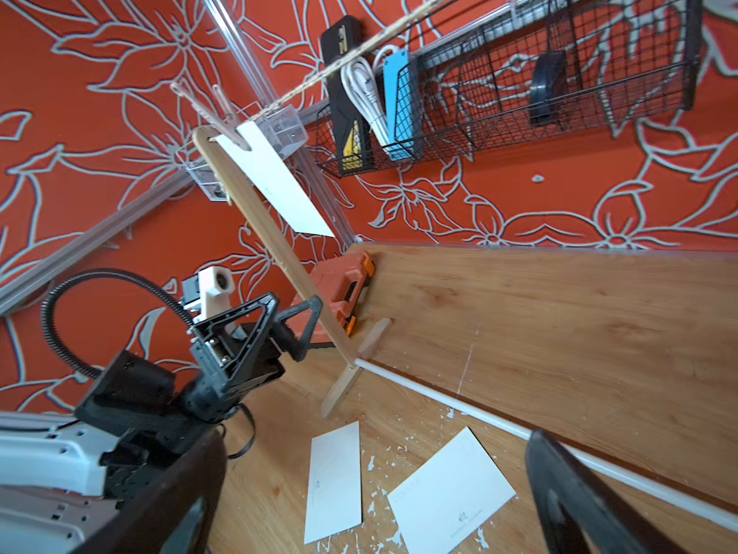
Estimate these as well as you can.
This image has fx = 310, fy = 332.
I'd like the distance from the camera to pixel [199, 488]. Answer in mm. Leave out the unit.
84

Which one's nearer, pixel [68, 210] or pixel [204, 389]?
pixel [204, 389]

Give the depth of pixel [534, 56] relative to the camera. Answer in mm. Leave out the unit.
450

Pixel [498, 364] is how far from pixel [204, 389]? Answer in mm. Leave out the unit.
414

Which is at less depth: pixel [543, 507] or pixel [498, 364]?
pixel [543, 507]

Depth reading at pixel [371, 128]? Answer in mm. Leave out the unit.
567

